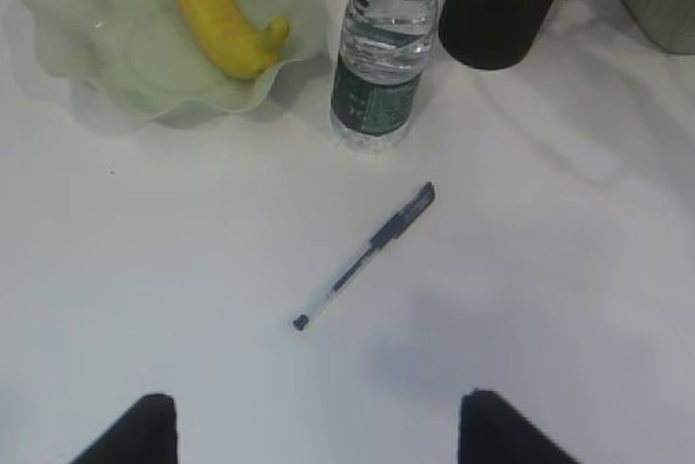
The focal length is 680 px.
> Turning the picture a quarter turn clockwise, is the banana then below or above the bottle at (389, 29)?
A: below B: above
B: above
> Which way do you tap the banana, right or left in this view, to close the gap between it and the bottle at (389, 29)?
A: left B: right
B: right
